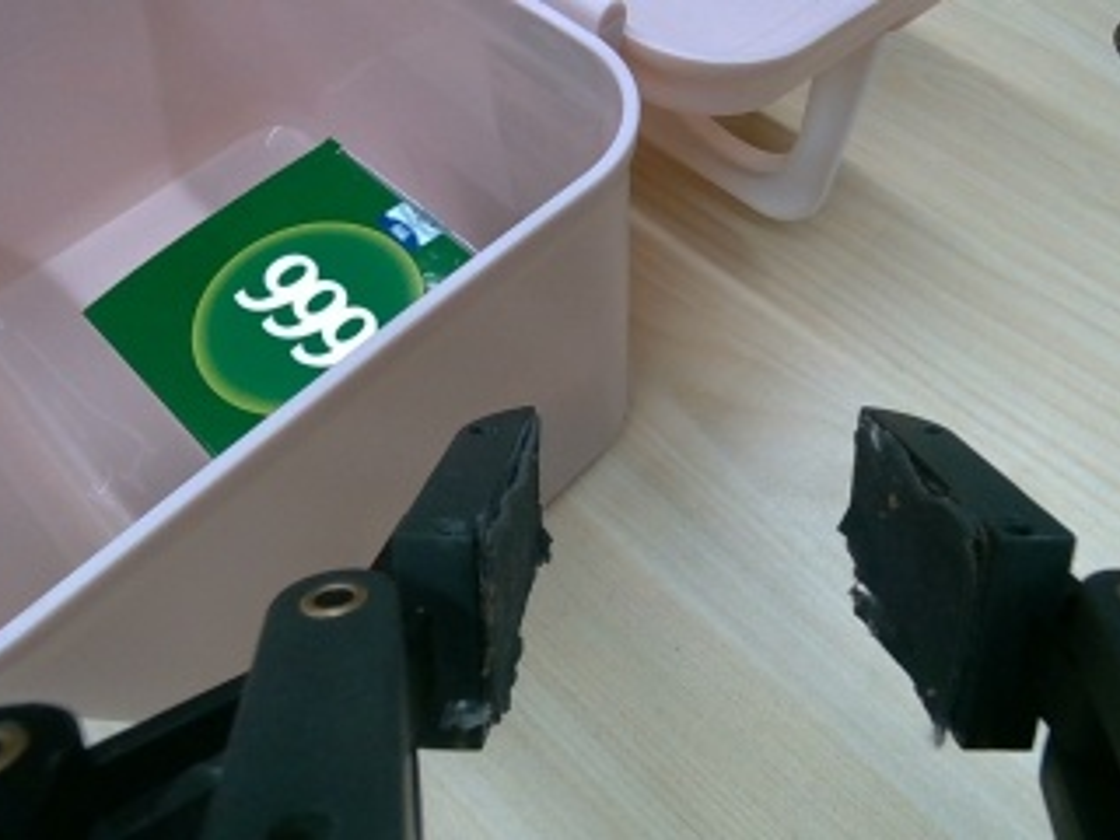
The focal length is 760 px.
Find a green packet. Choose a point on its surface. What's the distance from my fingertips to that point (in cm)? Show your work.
Where the fingertips would meet: at (692, 463), depth ≈ 11.2 cm
Green packet: at (243, 309), depth ≈ 17.8 cm
Ahead = object depth - fingertip depth = 17.8 - 11.2 = 6.6 cm
Right of the fingertips ≈ -10.0 cm
Down from the fingertips ≈ -3.2 cm
Distance = sqrt(ahead^2 + right^2 + down^2) = sqrt(6.6^2 + (-10.0)^2 + (-3.2)^2) = 12.4 cm
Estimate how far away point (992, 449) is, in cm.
24.4
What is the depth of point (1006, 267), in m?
0.276
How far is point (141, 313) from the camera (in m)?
0.178
